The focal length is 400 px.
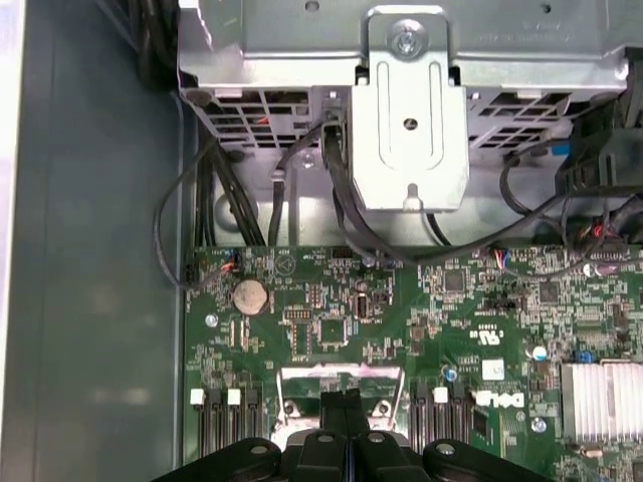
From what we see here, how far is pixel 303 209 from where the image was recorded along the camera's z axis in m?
0.259

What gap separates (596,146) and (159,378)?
0.240 meters

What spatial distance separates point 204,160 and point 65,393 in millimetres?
166

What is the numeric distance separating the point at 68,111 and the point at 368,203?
113mm

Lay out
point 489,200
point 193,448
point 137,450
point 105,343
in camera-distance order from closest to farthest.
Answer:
1. point 105,343
2. point 137,450
3. point 193,448
4. point 489,200

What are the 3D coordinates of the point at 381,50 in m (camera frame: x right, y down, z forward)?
(0.026, -0.082, 0.167)

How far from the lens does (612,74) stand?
169 millimetres

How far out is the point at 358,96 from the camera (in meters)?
0.166

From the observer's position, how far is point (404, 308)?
0.240 meters

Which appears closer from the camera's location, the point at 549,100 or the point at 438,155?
the point at 438,155

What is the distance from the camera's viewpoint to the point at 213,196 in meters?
0.261

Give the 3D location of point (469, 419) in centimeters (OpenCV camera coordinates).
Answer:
(8.6, 10.0, 22.8)

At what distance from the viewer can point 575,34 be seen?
6.62 inches

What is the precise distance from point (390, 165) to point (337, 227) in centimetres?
9.7

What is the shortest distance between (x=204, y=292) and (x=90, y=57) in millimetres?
137

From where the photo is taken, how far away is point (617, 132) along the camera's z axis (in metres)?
0.172

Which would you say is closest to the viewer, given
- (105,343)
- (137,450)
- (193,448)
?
(105,343)

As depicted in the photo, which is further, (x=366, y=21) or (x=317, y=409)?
(x=317, y=409)

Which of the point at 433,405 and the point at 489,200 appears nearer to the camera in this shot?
the point at 433,405

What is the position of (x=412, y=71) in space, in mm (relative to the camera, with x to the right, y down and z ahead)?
(39, -73, 167)

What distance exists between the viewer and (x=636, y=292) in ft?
0.794

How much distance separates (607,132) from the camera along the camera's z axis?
0.571 feet

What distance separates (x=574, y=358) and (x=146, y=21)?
284mm
